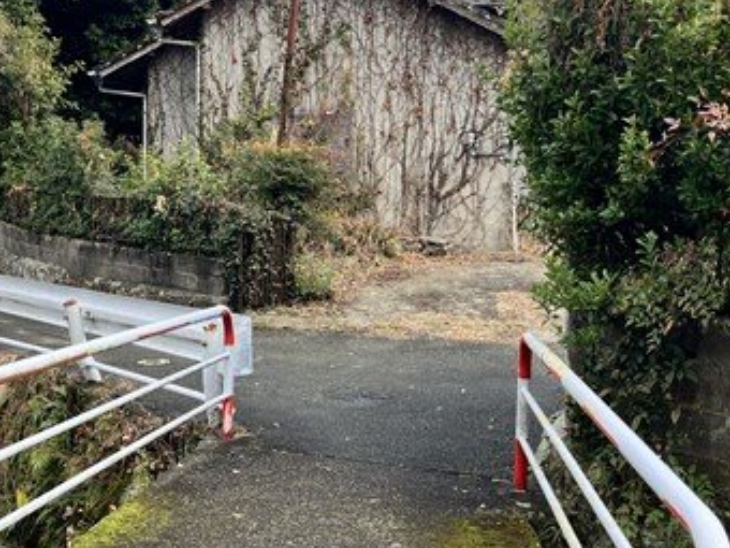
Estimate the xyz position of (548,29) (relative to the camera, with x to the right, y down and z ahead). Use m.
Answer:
(0.97, -1.32, 5.01)

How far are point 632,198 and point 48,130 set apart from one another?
1081 centimetres

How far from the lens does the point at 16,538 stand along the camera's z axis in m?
5.99

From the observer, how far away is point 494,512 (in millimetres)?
5053

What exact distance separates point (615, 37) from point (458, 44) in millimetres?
10991

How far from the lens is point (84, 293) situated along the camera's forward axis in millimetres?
7376

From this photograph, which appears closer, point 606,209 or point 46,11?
point 606,209

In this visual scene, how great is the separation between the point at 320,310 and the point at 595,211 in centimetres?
651

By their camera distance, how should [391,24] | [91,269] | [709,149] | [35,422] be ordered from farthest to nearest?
1. [391,24]
2. [91,269]
3. [35,422]
4. [709,149]

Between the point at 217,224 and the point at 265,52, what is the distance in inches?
240

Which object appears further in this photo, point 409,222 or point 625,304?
point 409,222

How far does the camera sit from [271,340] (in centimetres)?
961

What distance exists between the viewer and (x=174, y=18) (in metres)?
15.7

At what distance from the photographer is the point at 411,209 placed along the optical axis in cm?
1605

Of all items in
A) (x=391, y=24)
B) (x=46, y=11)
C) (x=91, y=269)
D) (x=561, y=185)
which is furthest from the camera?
(x=46, y=11)

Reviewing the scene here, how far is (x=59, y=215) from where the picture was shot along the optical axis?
12597mm

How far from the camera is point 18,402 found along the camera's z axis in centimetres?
699

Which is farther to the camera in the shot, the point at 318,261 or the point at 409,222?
the point at 409,222

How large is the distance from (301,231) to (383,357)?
2958 millimetres

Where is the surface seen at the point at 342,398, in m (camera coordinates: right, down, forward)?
(-0.19, 1.02, 7.44)

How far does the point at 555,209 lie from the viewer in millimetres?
5034

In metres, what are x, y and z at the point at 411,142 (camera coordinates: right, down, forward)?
(0.77, -2.27, 15.87)

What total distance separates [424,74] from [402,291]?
187 inches
